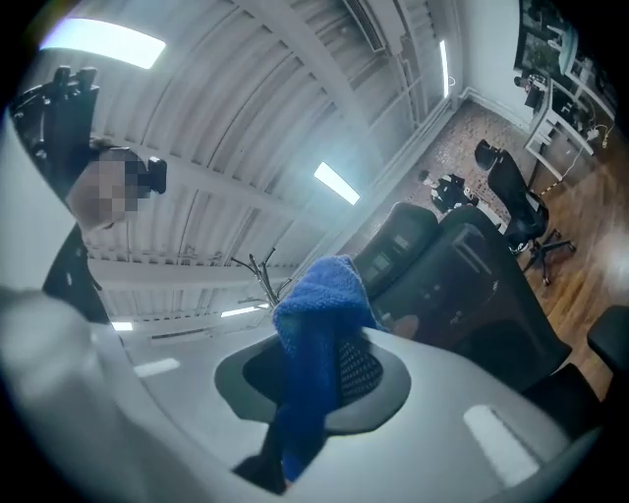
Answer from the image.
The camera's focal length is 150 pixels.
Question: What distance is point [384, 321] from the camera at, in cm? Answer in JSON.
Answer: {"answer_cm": 43.2}

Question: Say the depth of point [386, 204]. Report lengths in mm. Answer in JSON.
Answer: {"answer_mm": 2748}

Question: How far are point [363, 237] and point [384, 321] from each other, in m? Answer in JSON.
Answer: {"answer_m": 2.713}

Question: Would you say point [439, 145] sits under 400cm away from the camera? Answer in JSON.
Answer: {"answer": true}

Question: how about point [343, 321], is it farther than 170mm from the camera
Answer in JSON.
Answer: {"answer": false}

